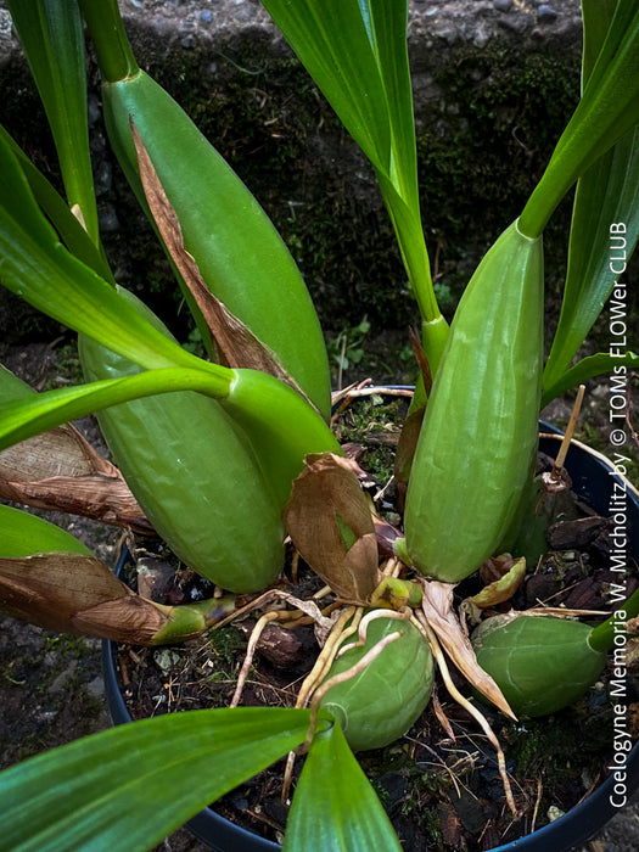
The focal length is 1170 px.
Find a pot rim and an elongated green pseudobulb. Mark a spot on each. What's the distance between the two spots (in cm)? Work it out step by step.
Pot rim: pixel (533, 841), depth ≈ 30.1 cm
Elongated green pseudobulb: pixel (480, 418), depth ≈ 29.8 cm
Gap in the image plane ≈ 11.0 cm
Depth gap = 30.1 − 29.8 = 0.3 cm
Straight-line distance = √(gap in the image plane² + depth gap²) = √(11.0² + 0.3²) = 11.0 cm
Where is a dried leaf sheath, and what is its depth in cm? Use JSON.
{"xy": [194, 280], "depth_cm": 29.6}
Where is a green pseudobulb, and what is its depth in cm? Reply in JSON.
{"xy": [538, 660], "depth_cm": 30.7}
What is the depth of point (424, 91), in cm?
47.2
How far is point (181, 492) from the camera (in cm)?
31.0
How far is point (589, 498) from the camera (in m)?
0.38
